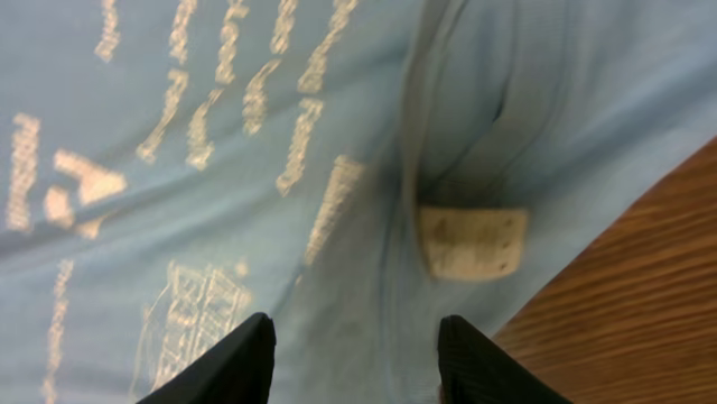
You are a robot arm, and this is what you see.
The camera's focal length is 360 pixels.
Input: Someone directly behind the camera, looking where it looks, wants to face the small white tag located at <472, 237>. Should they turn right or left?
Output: right
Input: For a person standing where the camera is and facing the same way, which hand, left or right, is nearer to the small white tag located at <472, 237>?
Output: right
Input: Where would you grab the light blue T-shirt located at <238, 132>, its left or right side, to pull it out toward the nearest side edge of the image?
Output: left
